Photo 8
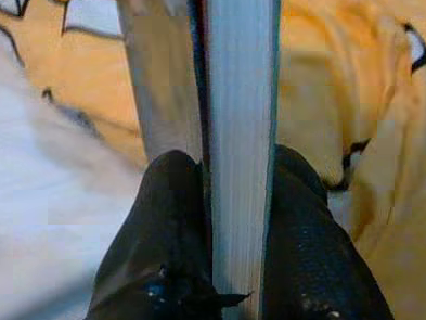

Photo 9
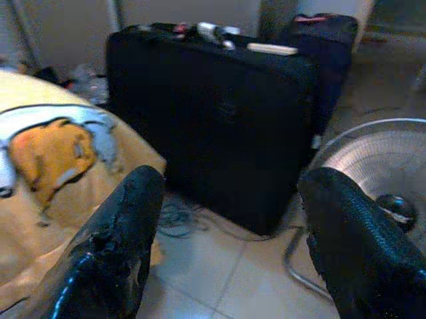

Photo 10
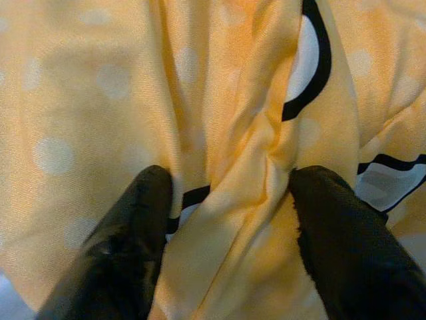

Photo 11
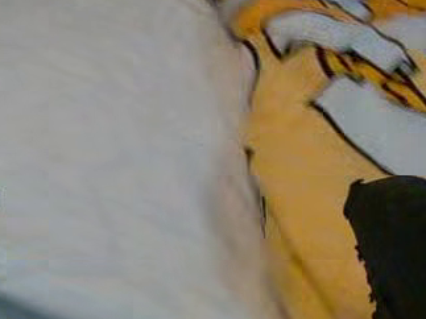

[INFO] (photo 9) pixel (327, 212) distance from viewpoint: 3.3in.
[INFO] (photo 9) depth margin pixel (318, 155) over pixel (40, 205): 12.7in.
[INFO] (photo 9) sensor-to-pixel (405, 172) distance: 24.3in.
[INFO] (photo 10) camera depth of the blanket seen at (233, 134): 4.0in.
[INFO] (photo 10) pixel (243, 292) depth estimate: 4.3in.
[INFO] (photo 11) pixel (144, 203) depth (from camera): 15.6in.
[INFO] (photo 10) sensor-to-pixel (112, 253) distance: 2.4in.
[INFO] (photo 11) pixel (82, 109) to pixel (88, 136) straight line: 1.7in.
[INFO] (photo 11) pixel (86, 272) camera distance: 13.4in.
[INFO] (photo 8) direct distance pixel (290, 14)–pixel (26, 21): 10.0in.
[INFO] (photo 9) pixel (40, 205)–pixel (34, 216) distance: 0.7in.
